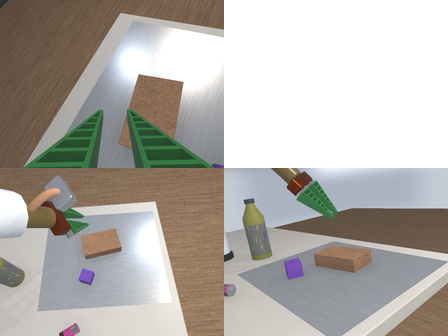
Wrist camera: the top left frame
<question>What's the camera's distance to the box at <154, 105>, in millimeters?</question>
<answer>229 mm</answer>
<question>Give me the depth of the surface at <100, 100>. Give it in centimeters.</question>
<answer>29.6 cm</answer>
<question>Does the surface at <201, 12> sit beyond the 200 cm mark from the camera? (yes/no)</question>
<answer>No</answer>
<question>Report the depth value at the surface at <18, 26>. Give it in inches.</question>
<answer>67.0 in</answer>
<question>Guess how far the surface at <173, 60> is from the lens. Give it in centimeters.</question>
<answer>28.9 cm</answer>
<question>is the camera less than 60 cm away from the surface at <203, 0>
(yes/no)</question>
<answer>No</answer>
